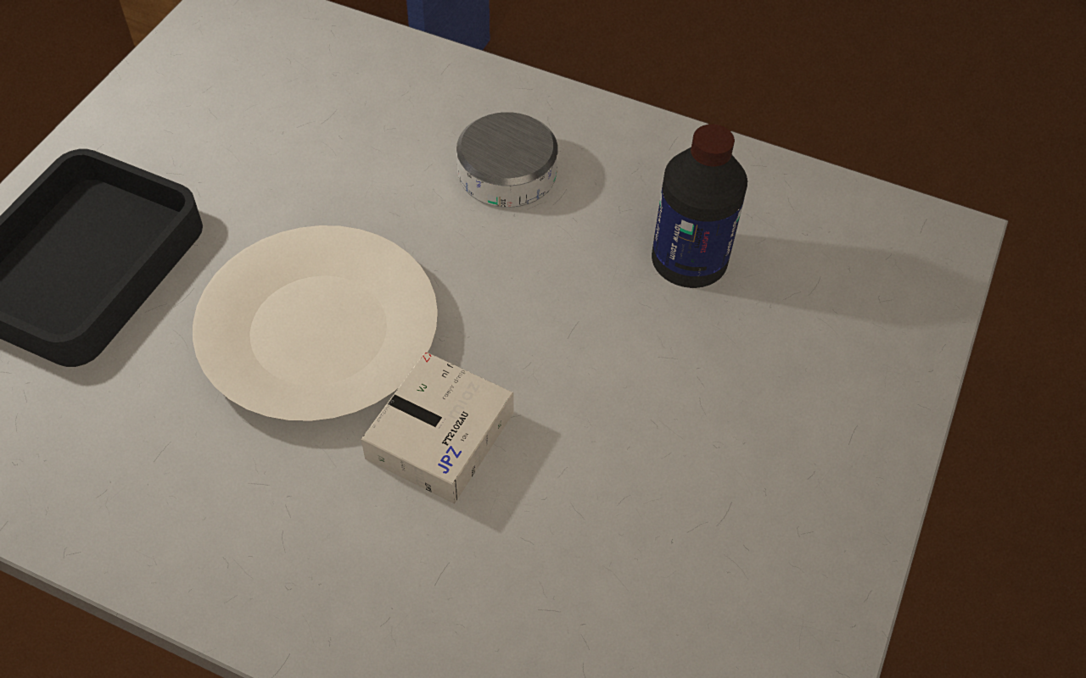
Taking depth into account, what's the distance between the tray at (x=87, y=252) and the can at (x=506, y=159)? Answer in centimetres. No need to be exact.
Around 35 cm.
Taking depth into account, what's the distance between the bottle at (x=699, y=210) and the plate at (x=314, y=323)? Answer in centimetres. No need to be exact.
Around 31 cm.
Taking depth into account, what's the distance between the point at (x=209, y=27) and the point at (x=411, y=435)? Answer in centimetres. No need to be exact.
Around 51 cm.
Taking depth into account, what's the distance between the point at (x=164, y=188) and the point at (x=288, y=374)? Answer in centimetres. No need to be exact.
Around 20 cm.
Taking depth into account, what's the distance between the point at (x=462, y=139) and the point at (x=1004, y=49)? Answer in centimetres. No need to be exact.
Around 195 cm.
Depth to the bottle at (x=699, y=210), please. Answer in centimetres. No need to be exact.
Around 85 cm.
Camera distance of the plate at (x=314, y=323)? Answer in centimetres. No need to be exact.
Around 89 cm.
